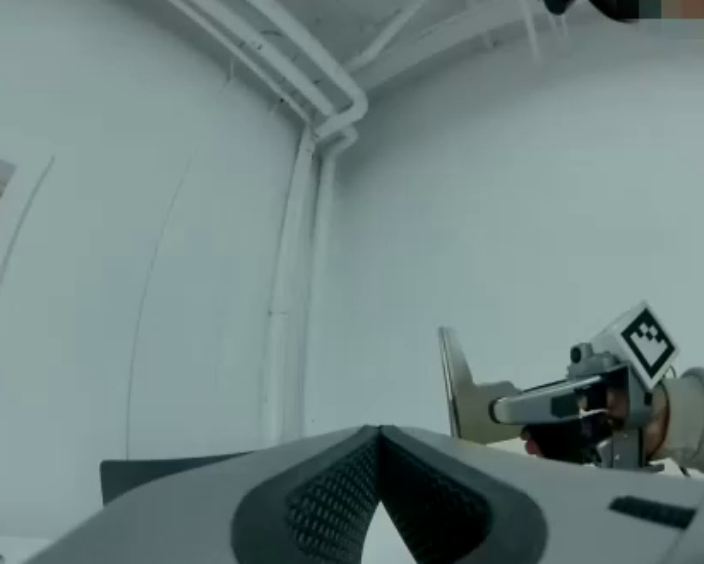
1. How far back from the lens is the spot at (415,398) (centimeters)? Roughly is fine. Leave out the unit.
109
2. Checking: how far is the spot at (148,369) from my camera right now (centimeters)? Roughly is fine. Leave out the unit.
72
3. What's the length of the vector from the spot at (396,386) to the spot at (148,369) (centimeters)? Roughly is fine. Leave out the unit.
102
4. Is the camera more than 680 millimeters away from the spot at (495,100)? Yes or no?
Yes.
